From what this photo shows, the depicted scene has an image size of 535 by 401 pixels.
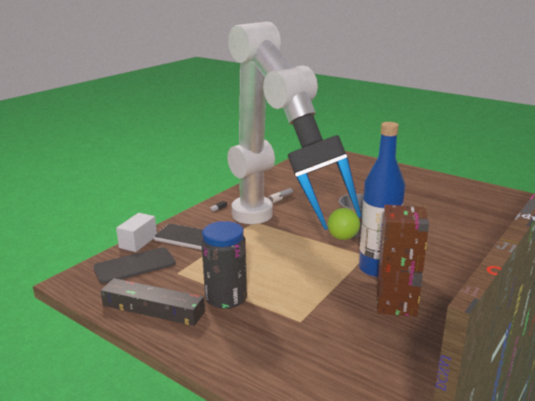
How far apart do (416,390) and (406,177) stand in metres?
0.834

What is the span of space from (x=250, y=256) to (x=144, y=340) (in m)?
0.319

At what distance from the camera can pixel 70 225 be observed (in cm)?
292.7

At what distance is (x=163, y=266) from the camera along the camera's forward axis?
44.68 inches

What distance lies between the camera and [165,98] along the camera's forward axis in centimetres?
527.0

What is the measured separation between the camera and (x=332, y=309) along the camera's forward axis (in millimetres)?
1007

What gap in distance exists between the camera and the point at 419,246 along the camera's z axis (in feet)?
3.037

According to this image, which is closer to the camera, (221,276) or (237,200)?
(221,276)

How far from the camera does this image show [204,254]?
97.6 centimetres

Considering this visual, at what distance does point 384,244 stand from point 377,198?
0.127 m

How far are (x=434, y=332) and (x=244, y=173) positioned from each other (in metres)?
0.538

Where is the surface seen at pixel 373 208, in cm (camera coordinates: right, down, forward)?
(19.9, 1.5, 104.8)

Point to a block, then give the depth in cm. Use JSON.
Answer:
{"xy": [136, 231], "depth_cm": 118.9}

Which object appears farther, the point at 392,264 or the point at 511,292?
the point at 392,264

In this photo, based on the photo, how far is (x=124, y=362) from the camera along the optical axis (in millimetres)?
1963

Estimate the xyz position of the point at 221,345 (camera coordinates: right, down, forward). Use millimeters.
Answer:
(-77, 239, 920)

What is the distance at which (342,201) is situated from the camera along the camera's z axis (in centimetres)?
126.4

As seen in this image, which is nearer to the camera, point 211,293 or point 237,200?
point 211,293

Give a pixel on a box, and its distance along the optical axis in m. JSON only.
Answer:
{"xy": [401, 260], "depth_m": 0.942}
